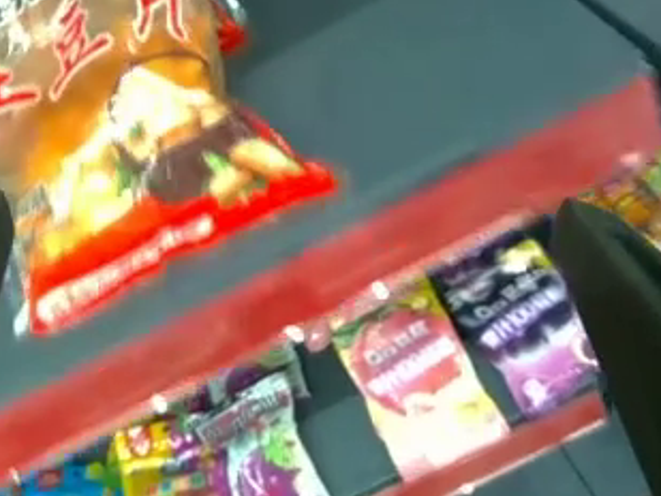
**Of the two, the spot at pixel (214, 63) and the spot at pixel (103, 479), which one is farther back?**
The spot at pixel (103, 479).

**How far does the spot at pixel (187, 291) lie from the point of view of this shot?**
Around 35 centimetres.

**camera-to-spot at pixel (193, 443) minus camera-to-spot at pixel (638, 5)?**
Around 36 centimetres.

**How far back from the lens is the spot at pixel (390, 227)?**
Around 35 centimetres.

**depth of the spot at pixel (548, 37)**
Around 38 centimetres.

